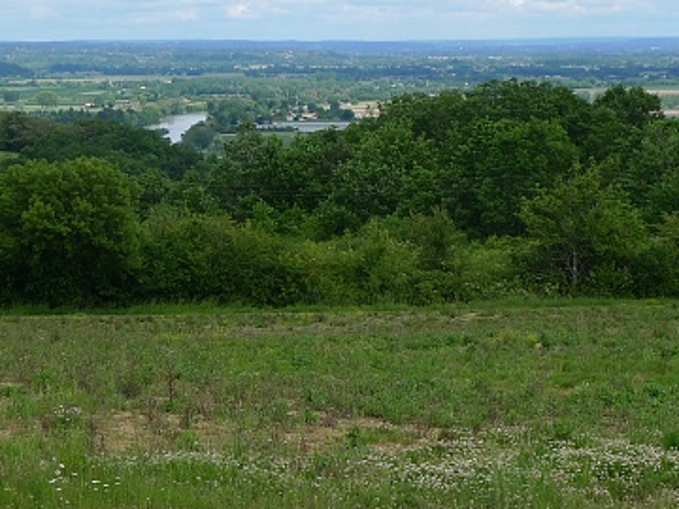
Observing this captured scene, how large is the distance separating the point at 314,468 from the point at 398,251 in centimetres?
3426

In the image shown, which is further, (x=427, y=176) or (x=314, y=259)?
(x=427, y=176)

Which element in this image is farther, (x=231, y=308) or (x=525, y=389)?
(x=231, y=308)

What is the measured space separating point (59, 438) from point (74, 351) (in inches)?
401

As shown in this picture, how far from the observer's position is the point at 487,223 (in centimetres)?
7025

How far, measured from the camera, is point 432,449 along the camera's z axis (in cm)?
1537

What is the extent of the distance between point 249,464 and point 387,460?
1543mm

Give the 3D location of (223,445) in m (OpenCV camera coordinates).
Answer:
(-1.30, 2.15, 15.27)

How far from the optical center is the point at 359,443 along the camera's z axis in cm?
1587

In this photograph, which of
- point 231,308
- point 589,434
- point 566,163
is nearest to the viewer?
point 589,434

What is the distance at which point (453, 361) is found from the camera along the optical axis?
2571cm

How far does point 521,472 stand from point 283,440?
3331 millimetres

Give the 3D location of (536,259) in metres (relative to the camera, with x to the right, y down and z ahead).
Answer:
(7.05, 0.16, 48.88)

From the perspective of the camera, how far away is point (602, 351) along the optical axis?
28.1 metres

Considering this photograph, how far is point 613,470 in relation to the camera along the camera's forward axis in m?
14.1

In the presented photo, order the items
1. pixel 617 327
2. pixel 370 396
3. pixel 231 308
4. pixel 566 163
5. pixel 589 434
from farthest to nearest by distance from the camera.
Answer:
pixel 566 163, pixel 231 308, pixel 617 327, pixel 370 396, pixel 589 434

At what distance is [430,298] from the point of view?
4669cm

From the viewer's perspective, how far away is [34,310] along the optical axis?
1778 inches

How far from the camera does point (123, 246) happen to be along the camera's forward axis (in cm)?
4534

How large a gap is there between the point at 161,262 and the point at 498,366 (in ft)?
78.6

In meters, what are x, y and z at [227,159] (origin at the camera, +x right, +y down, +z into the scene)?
(-6.37, -5.41, 76.86)

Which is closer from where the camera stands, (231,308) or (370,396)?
(370,396)

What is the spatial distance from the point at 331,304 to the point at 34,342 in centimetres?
1948
